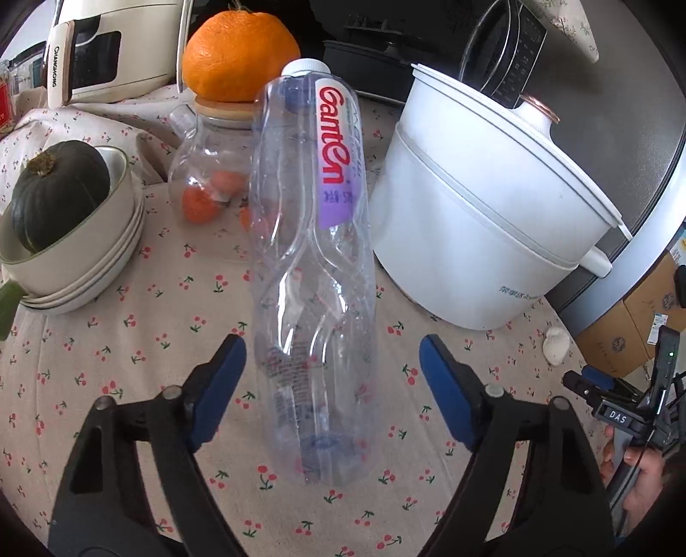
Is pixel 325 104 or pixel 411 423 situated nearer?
pixel 325 104

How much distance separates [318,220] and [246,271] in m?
0.134

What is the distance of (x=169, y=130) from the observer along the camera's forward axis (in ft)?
0.771

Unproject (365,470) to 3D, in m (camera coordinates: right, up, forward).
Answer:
(0.022, -0.133, 0.137)

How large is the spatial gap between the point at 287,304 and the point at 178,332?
11.8 centimetres

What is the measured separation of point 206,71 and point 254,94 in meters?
0.036

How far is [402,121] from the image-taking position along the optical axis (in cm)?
18.3

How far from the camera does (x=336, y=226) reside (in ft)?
0.332

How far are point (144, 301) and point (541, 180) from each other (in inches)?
11.10

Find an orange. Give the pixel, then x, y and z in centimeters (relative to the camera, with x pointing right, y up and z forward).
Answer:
[240, 55], at (-5.2, 12.1, 10.6)

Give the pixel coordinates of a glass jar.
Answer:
[201,171]

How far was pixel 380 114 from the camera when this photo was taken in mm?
312

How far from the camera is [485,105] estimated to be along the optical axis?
0.106m

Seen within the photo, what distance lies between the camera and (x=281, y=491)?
11.7 cm

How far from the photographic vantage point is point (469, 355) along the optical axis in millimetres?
212

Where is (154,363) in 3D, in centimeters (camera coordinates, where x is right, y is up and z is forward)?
(-12.3, -6.5, 14.5)

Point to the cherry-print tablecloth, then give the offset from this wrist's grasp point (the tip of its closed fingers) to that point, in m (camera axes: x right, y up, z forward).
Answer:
[171,325], offset (-0.118, -0.007, 0.036)

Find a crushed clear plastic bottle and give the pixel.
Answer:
[313, 257]

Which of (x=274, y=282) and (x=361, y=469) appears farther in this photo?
(x=361, y=469)

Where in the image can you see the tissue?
[556, 345]

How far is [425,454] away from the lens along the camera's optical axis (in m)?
0.149

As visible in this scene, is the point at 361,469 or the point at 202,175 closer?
the point at 361,469
